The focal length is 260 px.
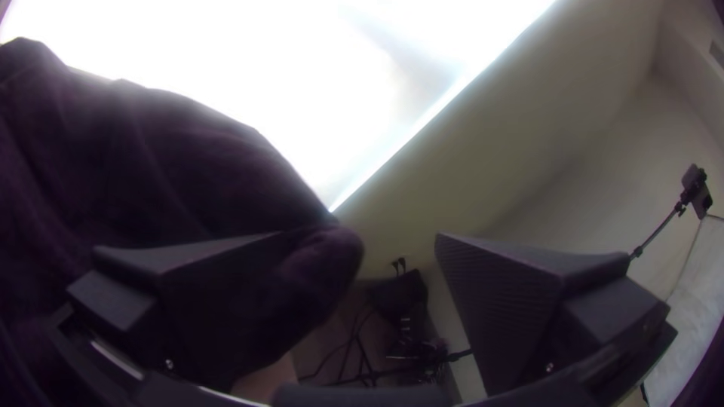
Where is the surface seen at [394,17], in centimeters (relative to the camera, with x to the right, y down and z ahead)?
(4.5, -22.1, 31.9)

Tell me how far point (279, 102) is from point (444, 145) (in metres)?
0.363

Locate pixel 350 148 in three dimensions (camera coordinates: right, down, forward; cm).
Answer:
(-2.4, -4.7, 50.3)

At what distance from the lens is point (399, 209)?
722 millimetres

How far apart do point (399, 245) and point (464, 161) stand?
441mm

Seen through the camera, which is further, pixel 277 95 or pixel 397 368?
pixel 397 368

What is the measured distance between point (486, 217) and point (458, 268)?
1.054m

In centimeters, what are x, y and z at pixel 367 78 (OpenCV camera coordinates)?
(0.8, -14.9, 39.0)

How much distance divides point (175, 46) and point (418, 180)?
0.582 m

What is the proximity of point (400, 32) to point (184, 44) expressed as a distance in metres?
0.306

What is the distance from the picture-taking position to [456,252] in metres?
0.090

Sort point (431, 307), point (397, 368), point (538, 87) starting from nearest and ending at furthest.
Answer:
point (538, 87) → point (397, 368) → point (431, 307)

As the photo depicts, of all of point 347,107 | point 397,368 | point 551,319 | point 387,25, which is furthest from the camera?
point 397,368

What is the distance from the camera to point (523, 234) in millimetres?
1013

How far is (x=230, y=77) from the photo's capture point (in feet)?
1.031

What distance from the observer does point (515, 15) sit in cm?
34.1

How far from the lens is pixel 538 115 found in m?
0.576

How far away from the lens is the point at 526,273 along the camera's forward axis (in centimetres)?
5.1

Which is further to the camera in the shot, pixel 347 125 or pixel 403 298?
pixel 403 298

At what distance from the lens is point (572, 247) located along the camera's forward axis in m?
0.821

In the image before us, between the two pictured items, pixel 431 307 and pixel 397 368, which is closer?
pixel 397 368

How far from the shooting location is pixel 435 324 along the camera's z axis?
1240mm

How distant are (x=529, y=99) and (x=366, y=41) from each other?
439 mm
